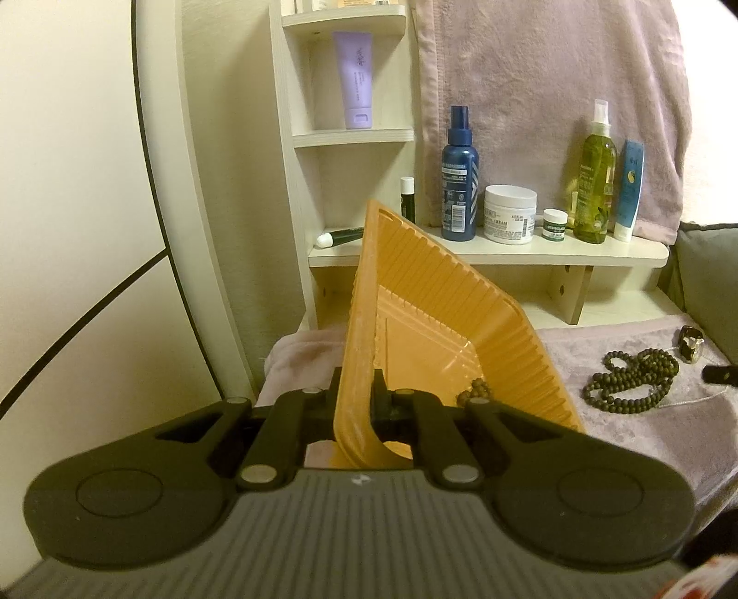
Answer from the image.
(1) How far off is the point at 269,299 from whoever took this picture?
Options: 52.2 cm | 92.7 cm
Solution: 52.2 cm
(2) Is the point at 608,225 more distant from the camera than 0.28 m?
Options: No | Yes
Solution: Yes
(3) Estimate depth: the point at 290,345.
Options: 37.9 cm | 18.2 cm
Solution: 37.9 cm
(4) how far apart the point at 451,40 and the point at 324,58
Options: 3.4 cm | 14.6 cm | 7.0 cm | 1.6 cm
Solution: 14.6 cm
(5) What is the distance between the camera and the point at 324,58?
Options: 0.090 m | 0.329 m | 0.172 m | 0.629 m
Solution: 0.329 m
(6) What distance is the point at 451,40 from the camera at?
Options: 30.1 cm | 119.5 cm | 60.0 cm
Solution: 30.1 cm
